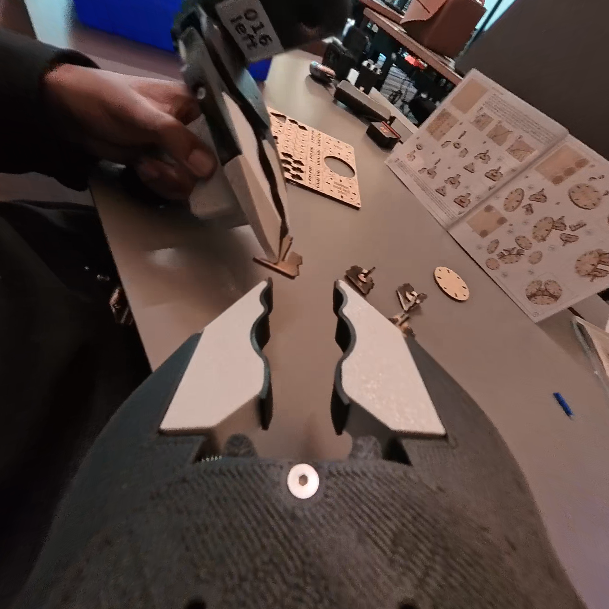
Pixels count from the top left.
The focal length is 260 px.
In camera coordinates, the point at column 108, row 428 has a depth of 63 millimetres.
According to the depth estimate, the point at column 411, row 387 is 73 millimetres from the camera.
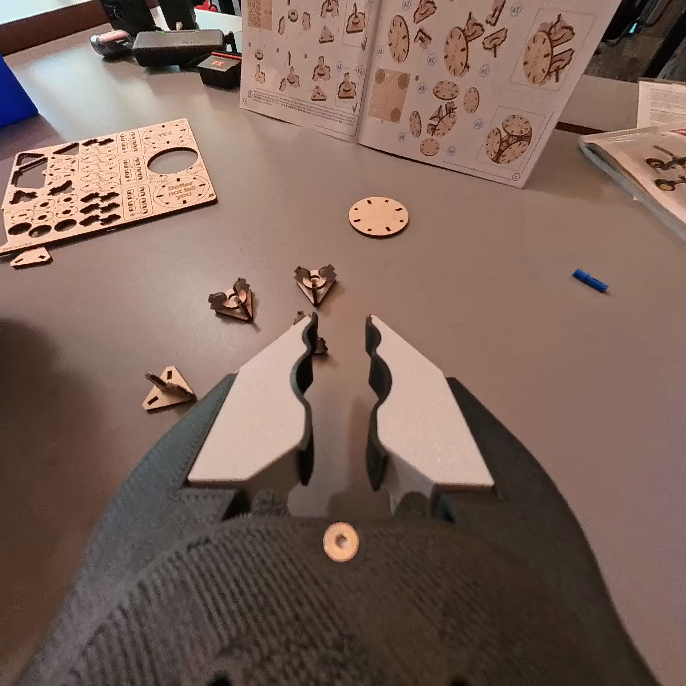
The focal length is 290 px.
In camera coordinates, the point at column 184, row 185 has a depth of 286 millimetres.
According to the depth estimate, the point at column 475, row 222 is 254 millimetres from the camera.
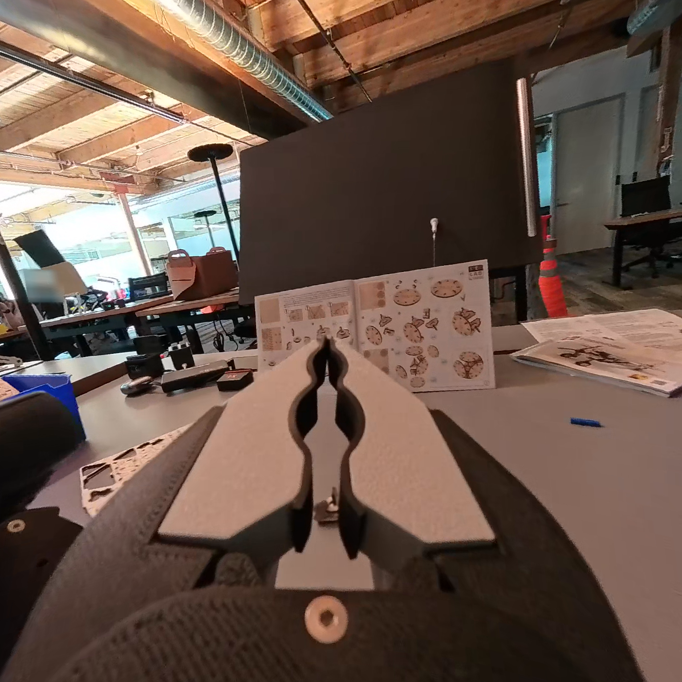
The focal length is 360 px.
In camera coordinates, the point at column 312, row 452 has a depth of 387 millimetres.
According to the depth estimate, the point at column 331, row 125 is 606 millimetres from the camera.
